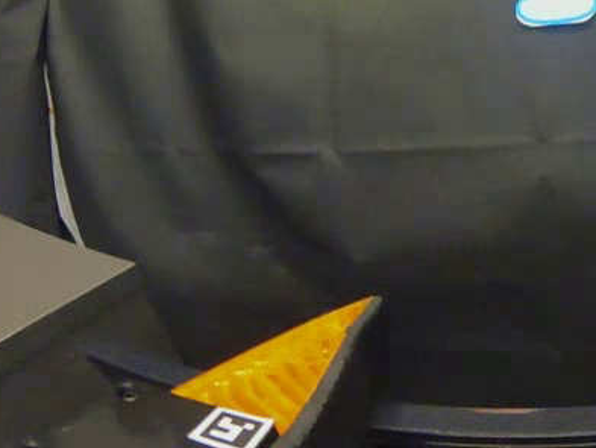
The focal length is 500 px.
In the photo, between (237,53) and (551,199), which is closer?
(551,199)

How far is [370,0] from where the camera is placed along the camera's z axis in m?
0.670

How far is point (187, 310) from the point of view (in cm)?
97.2

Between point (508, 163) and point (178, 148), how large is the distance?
570 mm

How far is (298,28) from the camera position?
73.7cm

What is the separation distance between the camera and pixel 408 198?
2.369 ft

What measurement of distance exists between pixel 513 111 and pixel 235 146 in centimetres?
46.2

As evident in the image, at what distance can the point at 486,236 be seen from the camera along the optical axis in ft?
2.234

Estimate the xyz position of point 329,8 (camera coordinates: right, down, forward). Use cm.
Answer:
(2.9, -37.3, 70.6)

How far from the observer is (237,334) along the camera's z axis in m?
0.958

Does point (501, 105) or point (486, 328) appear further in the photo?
point (486, 328)

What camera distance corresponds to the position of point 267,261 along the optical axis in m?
0.885

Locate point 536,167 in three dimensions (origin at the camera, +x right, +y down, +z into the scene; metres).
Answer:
(0.321, -0.083, 0.612)

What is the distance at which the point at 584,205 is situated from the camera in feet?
1.953

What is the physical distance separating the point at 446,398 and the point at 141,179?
0.699m

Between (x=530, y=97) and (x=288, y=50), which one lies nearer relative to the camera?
(x=530, y=97)

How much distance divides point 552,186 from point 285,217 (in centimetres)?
43.3

